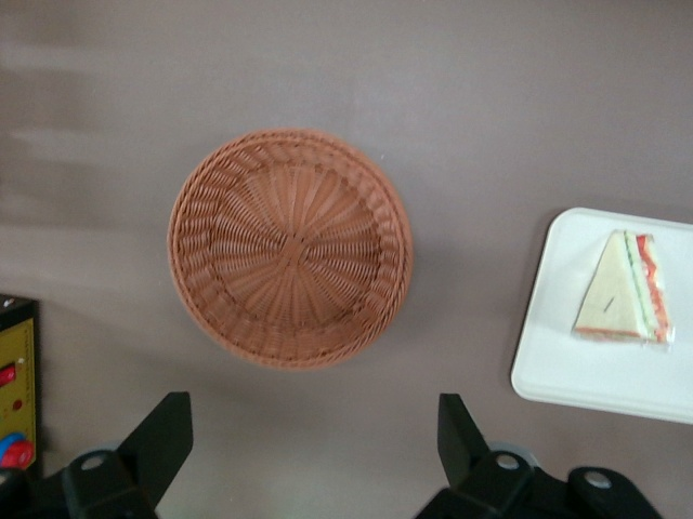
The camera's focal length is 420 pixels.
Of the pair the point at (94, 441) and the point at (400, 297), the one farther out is the point at (94, 441).
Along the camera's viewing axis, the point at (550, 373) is 57.6 cm out.
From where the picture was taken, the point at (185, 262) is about 51.9 cm away.
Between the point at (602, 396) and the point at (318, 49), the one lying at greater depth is the point at (602, 396).
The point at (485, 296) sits 55.9 cm from the camera.
